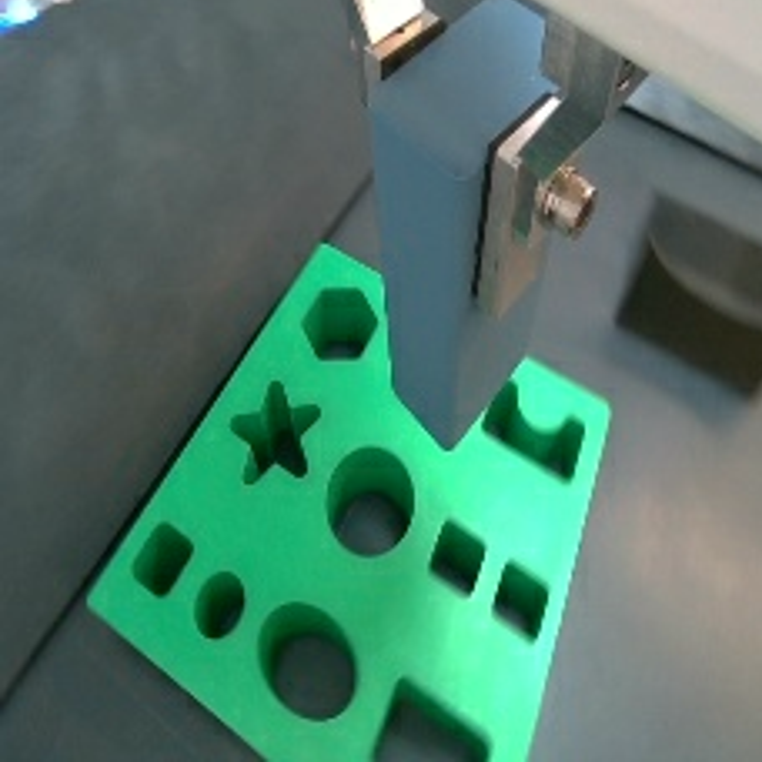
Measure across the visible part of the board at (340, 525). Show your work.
Real span ≈ 22.9 cm
Edges: (190, 441), (554, 646)
Span in the image = √((554 - 190)² + (646 - 441)²) = 418 px
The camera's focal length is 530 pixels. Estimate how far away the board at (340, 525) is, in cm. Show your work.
Depth = focal length · real span / span in the image = 530 · 22.9 / 418 = 29.0 cm
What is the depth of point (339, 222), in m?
0.484
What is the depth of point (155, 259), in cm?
36.0
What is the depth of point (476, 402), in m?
0.185
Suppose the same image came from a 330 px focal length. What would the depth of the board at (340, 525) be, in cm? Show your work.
Depth = focal length · real span / span in the image = 330 · 22.9 / 418 = 18.1 cm
